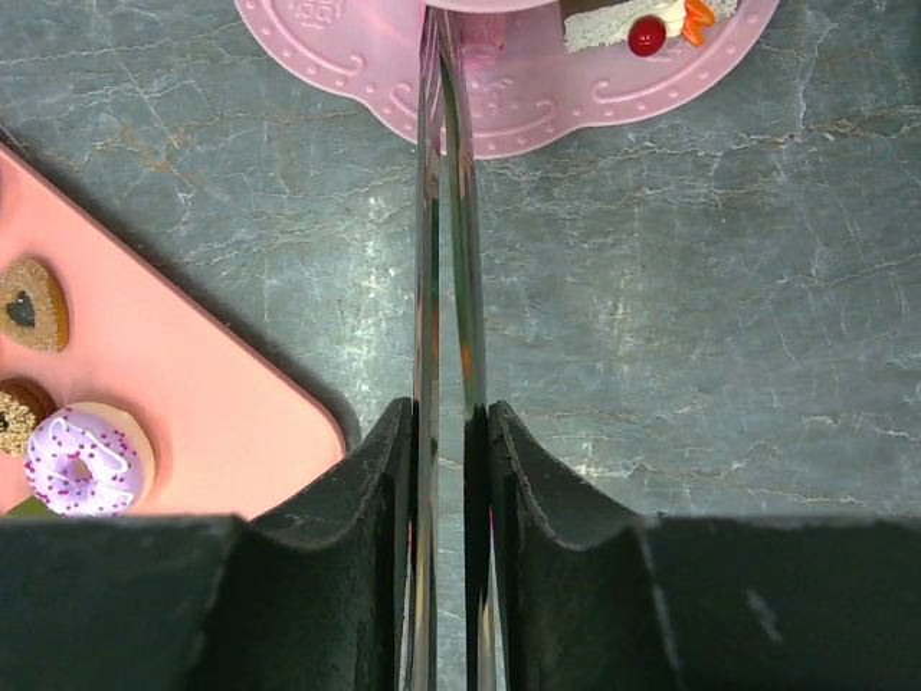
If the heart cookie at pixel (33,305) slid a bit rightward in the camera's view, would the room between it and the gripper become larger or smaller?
Smaller.
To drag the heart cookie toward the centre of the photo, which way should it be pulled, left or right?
Right.
